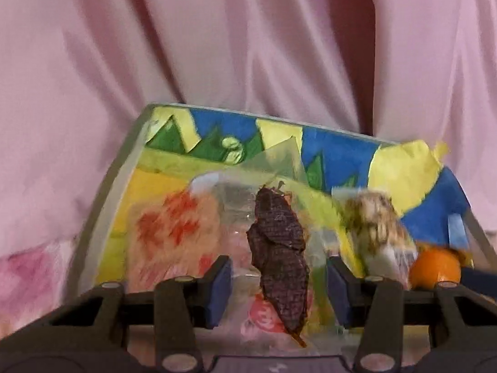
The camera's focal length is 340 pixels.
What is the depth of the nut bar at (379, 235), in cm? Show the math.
Physical size ≈ 4.8 cm
Edge pixels: (354, 249), (402, 223)
Apparent size = √((402 − 354)² + (249 − 223)²) = 55 px
Depth = focal length × physical size ÷ apparent size = 340 × 4.8 ÷ 55 = 29.7 cm
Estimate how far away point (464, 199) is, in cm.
33.7
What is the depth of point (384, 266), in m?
0.26
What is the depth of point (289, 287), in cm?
13.9
